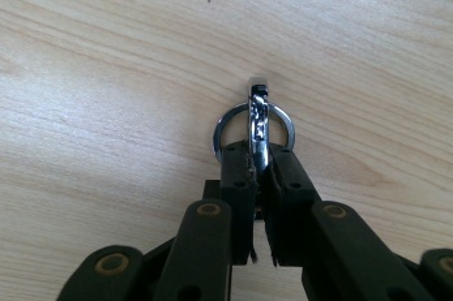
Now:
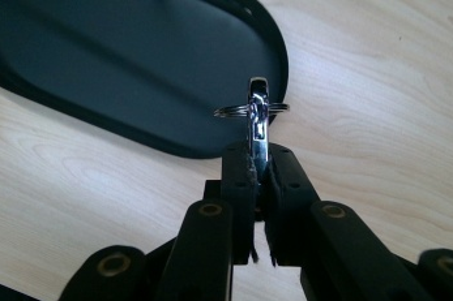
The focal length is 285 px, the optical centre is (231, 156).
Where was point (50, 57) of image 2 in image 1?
out of view
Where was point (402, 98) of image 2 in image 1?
out of view
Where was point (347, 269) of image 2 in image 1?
on the gripper
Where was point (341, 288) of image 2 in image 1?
on the gripper
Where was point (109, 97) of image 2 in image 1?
out of view
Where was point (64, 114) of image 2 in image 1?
out of view
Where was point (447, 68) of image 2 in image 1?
out of view
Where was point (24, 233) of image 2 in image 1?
out of view
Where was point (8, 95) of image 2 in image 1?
out of view
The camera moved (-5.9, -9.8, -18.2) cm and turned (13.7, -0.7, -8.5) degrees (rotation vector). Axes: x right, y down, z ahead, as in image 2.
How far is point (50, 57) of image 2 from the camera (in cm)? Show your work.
Same point in image 1: out of view, so can't triangulate
Depth ~ 26.4 cm
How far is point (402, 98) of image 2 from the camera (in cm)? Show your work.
Same point in image 1: out of view, so can't triangulate
Depth ~ 28.0 cm
